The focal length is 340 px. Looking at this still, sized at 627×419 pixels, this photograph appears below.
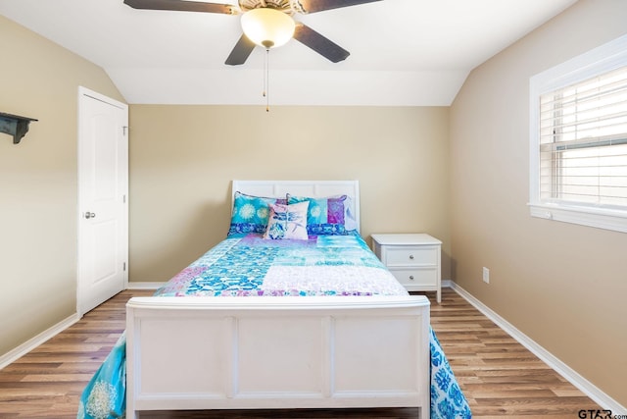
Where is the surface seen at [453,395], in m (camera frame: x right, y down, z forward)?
(0.62, 0.82, 1.51)

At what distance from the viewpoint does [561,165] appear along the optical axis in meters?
2.30

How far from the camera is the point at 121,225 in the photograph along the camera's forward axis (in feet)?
12.0

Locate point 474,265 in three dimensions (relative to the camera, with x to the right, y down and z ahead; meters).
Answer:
(1.58, 0.55, 3.35)

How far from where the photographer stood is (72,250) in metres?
2.94

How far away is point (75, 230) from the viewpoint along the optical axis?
2967 mm

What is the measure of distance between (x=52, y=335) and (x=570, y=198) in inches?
153

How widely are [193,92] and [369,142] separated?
1.97m

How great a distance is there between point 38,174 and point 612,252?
377 centimetres

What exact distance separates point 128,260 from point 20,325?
139 centimetres

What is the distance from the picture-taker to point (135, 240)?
12.5ft

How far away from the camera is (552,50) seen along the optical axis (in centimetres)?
226

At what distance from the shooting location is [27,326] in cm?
250

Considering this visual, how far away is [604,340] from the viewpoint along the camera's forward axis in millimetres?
1866

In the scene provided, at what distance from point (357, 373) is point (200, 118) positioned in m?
3.14

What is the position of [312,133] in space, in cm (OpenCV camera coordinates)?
(-2, -84, 380)

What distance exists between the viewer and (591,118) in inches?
79.4

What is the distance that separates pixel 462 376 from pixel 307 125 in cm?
277

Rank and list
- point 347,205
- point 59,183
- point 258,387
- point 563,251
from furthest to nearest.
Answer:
point 347,205 → point 59,183 → point 563,251 → point 258,387

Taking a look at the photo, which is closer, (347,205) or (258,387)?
(258,387)

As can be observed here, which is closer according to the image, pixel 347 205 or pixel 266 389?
pixel 266 389

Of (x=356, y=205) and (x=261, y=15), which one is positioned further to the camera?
(x=356, y=205)

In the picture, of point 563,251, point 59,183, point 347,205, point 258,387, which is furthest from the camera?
point 347,205
